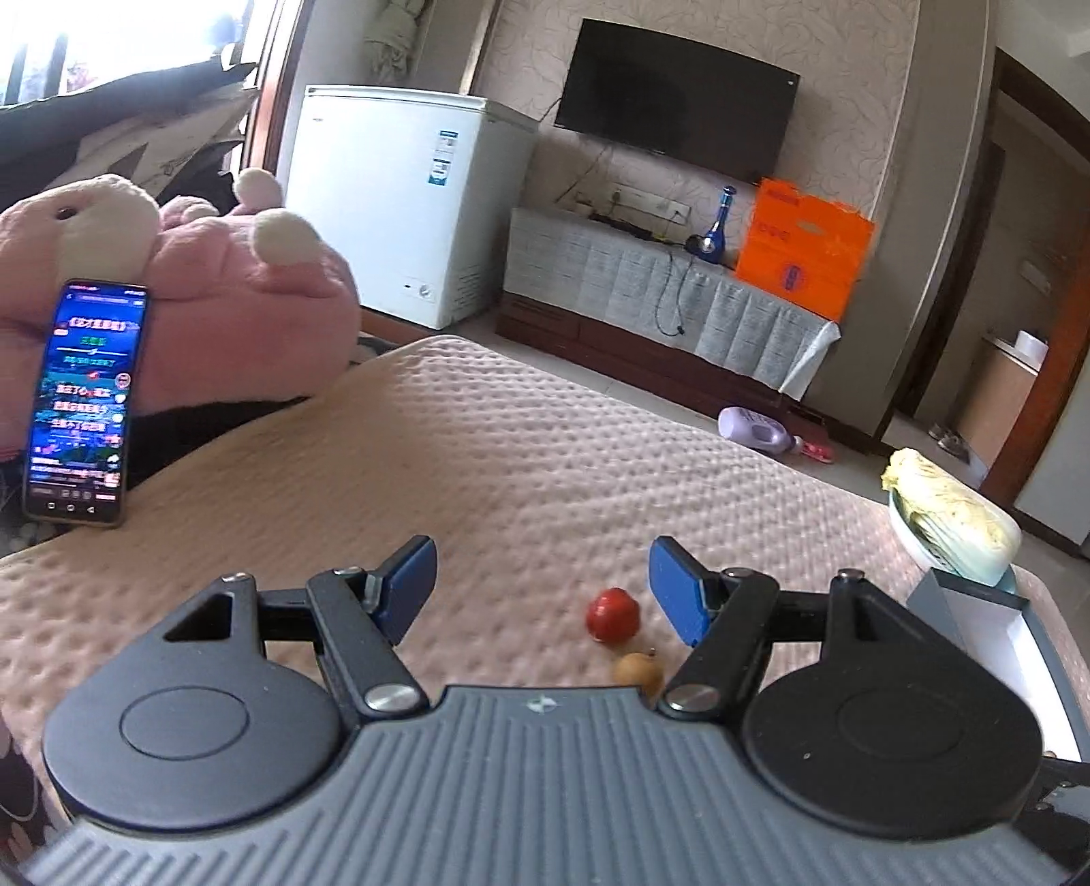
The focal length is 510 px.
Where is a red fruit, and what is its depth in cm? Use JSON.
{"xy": [611, 613], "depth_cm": 26.4}
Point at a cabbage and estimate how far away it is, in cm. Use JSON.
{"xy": [971, 533], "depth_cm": 38.3}
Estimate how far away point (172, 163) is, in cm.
73.0
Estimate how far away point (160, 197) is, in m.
0.744
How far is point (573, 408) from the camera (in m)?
0.523
